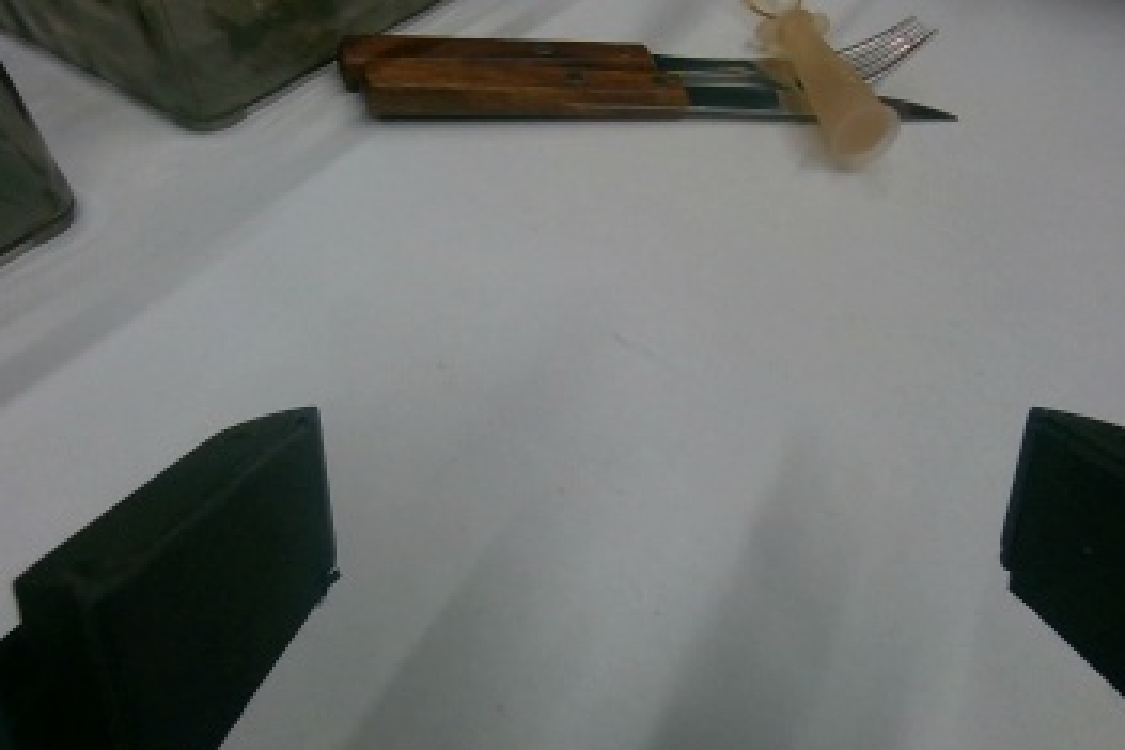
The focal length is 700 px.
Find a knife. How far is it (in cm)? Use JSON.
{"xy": [424, 75], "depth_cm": 20.0}
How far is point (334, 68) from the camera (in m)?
0.214
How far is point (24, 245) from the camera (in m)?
0.155
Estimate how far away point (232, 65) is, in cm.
18.3
